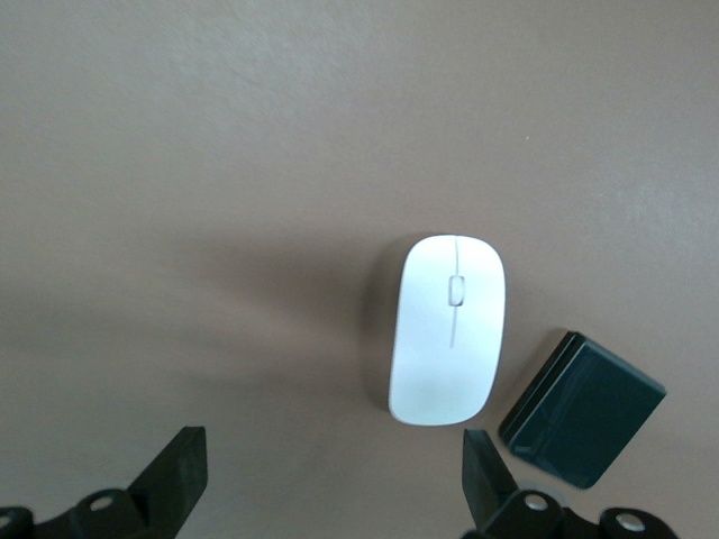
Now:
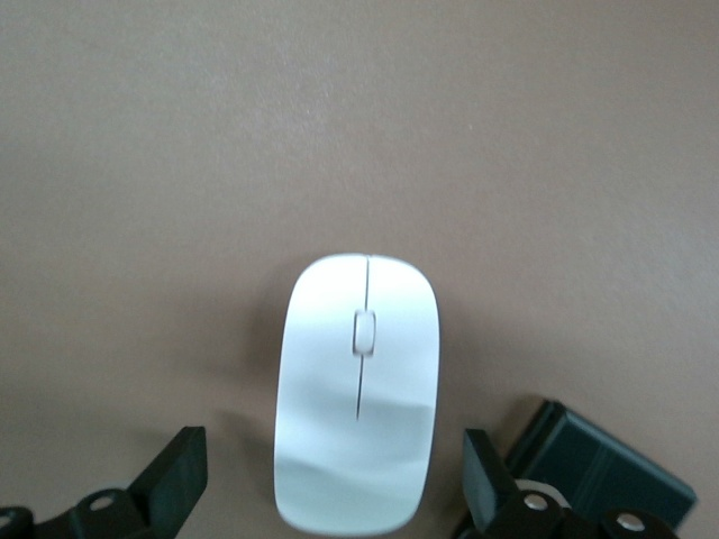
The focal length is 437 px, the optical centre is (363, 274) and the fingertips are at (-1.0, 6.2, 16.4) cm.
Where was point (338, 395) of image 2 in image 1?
[438, 333]
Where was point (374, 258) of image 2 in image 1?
[460, 238]
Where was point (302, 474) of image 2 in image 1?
[412, 388]
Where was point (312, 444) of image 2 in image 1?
[419, 367]
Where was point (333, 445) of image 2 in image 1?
[433, 367]
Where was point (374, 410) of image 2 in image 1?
[462, 342]
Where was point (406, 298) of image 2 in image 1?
[483, 266]
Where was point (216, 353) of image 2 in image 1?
[345, 303]
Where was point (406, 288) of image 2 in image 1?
[483, 259]
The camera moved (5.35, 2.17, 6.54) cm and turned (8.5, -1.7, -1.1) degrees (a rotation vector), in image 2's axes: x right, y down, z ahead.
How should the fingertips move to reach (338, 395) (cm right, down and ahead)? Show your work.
Same point in image 1: (438, 333)
Lens distortion: small
With the camera's turn undone = (438, 333) rotated by (-8.5, 1.7, 1.1) degrees = (452, 403)
Parallax in x = 452 - 338 = 114 px
Pixels from centre = 452 - 363 = 89 px
Depth = (focal length * move right - pixels from centre * move ahead) / parallax = (437 * 5.35 - 89 * 6.54) / 114 = (2337.95 - 582.06) / 114 = 1755.89 / 114 = 15.4 cm
Right of the camera = (x - centre x) * depth / focal length = (338 - 363) * 15.4 / 437 = -0.9 cm
Down from the camera = (y - centre y) * depth / focal length = (395 - 274) * 15.4 / 437 = 4.3 cm
From the fingertips = (right, down, depth) - fingertips = (-0.9, 4.3, 15.4) - (-1.0, 6.2, 16.4) = (0.1, -1.9, -1.0) cm
Is that point where the fingertips would close? no
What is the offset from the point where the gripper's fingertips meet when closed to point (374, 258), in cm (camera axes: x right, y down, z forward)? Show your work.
Same point in image 1: (460, 238)
Lens distortion: small
With the camera's turn undone = (460, 238) rotated by (-8.5, 1.7, 1.1) degrees = (474, 305)
Parallax in x = 474 - 374 = 100 px
Pixels from centre = 474 - 363 = 111 px
Depth = (focal length * move right - pixels from centre * move ahead) / parallax = (437 * 5.35 - 111 * 6.54) / 100 = (2337.95 - 725.94) / 100 = 1612.01 / 100 = 16.1 cm
Right of the camera = (x - centre x) * depth / focal length = (374 - 363) * 16.1 / 437 = 0.4 cm
Down from the camera = (y - centre y) * depth / focal length = (258 - 274) * 16.1 / 437 = -0.6 cm
From the fingertips = (right, down, depth) - fingertips = (0.4, -0.6, 16.1) - (-1.0, 6.2, 16.4) = (1.4, -6.8, -0.3) cm
Is that point where the fingertips would close? no
